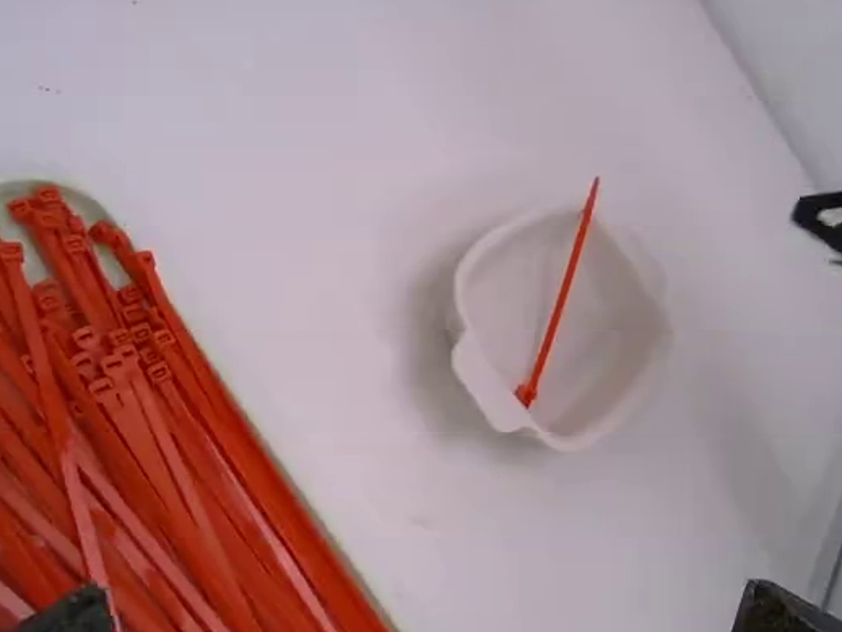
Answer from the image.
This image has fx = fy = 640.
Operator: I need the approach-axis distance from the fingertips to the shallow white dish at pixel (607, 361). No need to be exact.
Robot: roughly 0.37 m
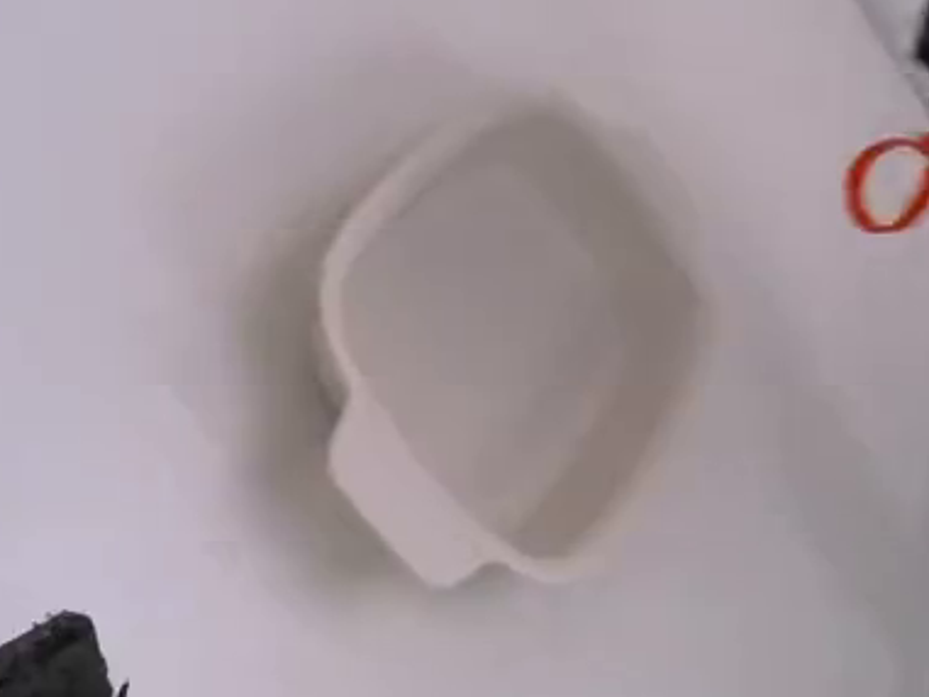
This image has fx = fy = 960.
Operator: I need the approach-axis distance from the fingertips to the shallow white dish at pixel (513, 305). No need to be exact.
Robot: roughly 0.28 m
